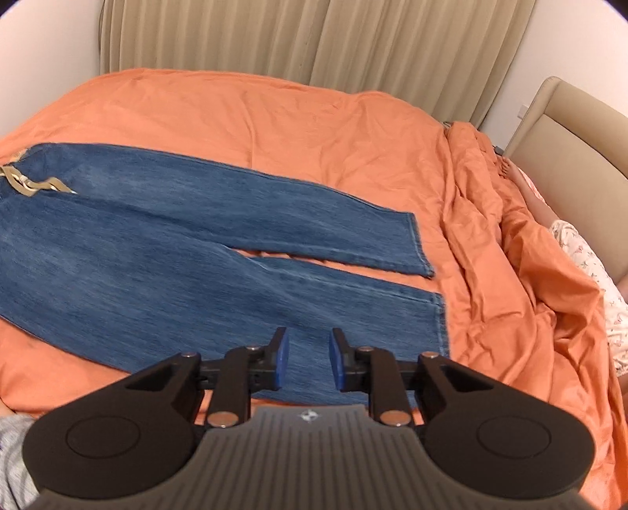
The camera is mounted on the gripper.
I'd like to know the distance between the point at (385, 129) and the orange bed sheet located at (274, 117). I need it in cm. Answer in a sentence. Write "NOT_FOUND" for anything that's not in the picture.
My estimate is 31.4 cm.
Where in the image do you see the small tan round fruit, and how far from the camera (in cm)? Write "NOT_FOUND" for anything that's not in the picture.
NOT_FOUND
Compare the depth of the point at (151, 265) and the point at (113, 107). Which is farther? Answer in a sentence.
That's the point at (113, 107).
